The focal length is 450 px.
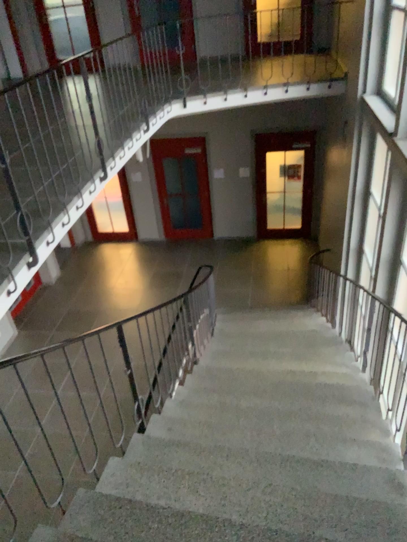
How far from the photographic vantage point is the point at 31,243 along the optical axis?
116 inches

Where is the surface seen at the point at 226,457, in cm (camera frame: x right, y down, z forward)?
(14, 112, 264)

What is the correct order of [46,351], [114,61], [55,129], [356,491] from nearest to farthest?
[46,351] → [356,491] → [55,129] → [114,61]

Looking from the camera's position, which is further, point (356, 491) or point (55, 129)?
point (55, 129)

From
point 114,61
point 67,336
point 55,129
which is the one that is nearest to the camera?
point 67,336

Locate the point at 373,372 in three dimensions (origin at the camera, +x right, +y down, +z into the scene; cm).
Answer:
(143, 90, 381)

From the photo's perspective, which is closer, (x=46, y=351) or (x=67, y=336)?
(x=46, y=351)

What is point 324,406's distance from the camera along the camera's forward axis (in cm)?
347

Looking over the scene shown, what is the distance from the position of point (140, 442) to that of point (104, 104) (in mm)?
2868

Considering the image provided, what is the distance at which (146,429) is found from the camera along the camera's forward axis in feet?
9.53

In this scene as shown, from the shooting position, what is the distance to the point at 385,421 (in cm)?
320

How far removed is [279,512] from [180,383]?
187 centimetres

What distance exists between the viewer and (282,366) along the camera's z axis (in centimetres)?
443

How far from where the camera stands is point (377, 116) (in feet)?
15.2

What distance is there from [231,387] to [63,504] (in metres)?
2.01

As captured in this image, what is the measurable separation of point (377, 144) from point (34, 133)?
129 inches

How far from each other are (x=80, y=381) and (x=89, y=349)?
166mm

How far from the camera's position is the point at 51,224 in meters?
3.13

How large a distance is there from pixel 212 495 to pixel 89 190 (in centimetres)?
266

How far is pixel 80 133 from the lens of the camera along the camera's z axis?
11.9 ft

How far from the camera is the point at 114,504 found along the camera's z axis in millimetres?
2127

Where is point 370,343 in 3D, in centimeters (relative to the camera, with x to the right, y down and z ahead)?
(143, 66, 386)

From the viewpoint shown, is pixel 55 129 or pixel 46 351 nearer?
pixel 46 351
